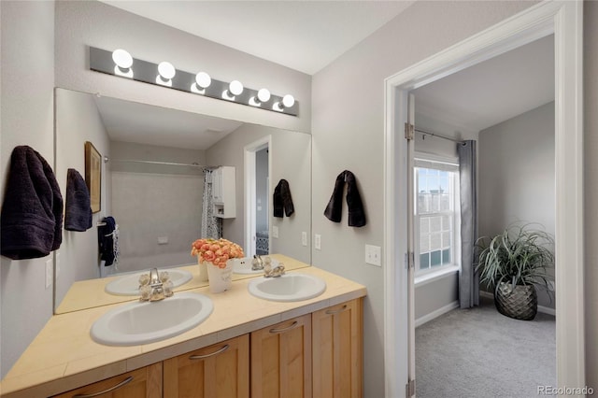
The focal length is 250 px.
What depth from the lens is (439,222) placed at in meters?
3.25

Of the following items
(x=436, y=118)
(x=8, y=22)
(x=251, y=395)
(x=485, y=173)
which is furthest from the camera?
(x=485, y=173)

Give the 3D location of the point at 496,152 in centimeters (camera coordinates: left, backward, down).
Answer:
(-283, -355, -66)

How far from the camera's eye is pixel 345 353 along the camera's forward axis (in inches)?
59.2

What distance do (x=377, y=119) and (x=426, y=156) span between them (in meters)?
1.72

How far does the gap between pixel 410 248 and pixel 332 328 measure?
0.67m

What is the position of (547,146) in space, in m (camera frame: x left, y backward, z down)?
(-3.17, -3.17, -0.67)

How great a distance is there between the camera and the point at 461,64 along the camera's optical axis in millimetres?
1184

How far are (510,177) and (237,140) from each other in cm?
376

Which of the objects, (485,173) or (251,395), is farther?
(485,173)

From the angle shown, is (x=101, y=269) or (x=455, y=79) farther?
(x=455, y=79)

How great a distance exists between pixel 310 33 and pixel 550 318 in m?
4.14

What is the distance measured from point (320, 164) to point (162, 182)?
1.13m

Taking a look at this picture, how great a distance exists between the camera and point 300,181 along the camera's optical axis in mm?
2078

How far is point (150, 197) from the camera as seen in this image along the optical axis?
1533 mm

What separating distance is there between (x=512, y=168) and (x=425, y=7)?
3.20 m

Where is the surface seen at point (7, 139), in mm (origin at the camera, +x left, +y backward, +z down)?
(904, -767, -184)

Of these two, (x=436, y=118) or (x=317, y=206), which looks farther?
(x=436, y=118)

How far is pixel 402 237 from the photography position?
4.79 ft

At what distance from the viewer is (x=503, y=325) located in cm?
281

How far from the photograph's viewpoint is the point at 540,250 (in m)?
2.93

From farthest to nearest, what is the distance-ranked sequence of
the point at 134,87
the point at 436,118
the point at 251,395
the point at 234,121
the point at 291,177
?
the point at 436,118, the point at 291,177, the point at 234,121, the point at 134,87, the point at 251,395

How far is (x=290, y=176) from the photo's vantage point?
207 centimetres
